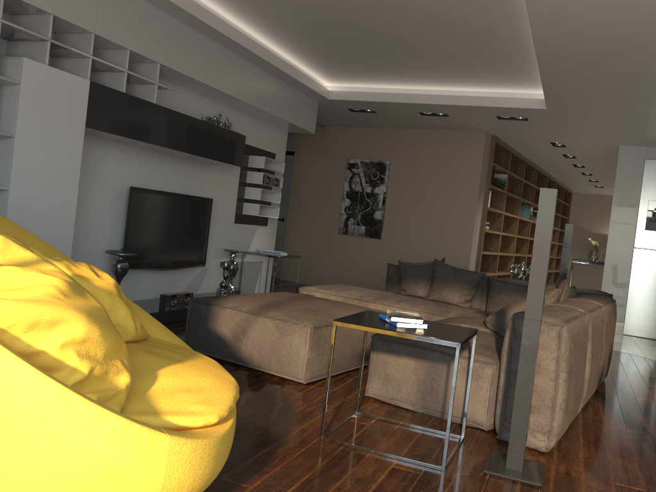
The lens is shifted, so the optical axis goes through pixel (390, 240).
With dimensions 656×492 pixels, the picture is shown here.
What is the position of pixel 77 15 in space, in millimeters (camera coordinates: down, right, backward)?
(-1481, -2055, -3705)

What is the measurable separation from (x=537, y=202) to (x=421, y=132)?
4105mm

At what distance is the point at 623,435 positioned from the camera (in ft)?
10.5

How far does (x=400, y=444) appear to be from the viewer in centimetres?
267

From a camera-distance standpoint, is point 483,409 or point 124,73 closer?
point 483,409

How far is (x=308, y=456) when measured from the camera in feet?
7.92

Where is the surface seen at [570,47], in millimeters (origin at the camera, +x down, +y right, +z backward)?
(-1421, 1333, -4156)

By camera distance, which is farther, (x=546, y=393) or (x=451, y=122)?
(x=451, y=122)

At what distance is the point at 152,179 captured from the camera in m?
5.06

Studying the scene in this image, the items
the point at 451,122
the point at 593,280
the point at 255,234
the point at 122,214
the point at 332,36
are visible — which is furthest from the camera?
the point at 593,280

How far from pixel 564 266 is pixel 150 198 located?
150 inches

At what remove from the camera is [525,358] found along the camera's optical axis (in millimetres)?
2481

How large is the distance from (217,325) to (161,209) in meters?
1.80

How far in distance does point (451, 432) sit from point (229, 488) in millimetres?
1266

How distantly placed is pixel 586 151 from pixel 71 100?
6759 mm

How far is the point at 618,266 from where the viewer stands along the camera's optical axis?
7501mm

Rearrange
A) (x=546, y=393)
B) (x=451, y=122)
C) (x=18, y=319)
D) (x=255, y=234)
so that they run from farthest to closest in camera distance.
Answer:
1. (x=451, y=122)
2. (x=255, y=234)
3. (x=546, y=393)
4. (x=18, y=319)

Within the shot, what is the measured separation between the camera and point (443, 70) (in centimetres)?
574

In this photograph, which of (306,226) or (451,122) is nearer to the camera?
(451,122)

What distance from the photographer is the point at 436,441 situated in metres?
2.78

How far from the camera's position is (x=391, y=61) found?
18.5 ft

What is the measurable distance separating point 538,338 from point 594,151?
6419 mm

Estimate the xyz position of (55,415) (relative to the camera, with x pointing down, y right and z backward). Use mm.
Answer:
(387, -740, -1246)
